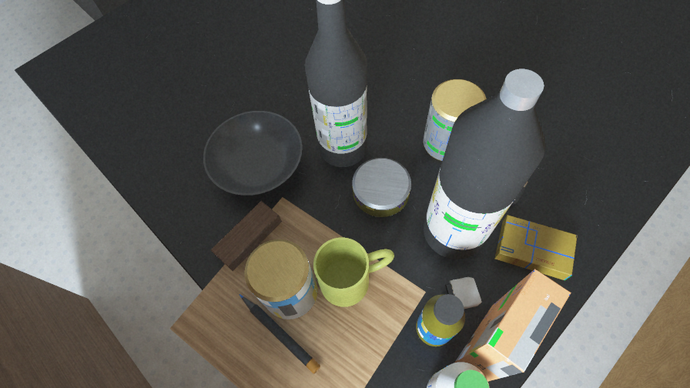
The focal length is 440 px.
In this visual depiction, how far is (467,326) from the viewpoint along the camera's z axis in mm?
563

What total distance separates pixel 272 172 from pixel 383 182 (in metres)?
0.176

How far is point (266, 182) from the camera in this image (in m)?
0.667

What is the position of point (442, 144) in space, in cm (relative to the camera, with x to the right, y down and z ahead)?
(14.2, -7.2, 63.4)

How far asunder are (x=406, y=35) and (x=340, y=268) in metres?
0.457

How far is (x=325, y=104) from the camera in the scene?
54.5cm

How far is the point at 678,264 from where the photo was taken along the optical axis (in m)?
1.371

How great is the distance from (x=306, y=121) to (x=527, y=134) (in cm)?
41.8

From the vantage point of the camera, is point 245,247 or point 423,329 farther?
point 245,247

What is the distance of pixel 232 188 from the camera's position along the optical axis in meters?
0.646

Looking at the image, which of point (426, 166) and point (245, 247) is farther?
point (426, 166)

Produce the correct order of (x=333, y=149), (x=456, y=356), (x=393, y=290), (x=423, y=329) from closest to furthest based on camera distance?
(x=423, y=329) → (x=456, y=356) → (x=393, y=290) → (x=333, y=149)

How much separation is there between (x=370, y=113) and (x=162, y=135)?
345 mm

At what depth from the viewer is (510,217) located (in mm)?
602

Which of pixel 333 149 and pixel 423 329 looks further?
pixel 333 149

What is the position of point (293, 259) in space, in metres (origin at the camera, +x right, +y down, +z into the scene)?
(-0.059, 0.075, 0.499)

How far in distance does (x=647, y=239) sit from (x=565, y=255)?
3.564 feet

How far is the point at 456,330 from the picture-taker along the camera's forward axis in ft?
1.570

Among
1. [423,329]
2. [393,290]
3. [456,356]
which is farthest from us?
[393,290]

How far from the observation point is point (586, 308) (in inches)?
52.12

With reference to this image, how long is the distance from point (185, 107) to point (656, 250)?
1.464 metres

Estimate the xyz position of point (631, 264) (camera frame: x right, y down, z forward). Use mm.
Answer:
(908, 223, 1378)

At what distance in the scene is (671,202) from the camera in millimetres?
1465
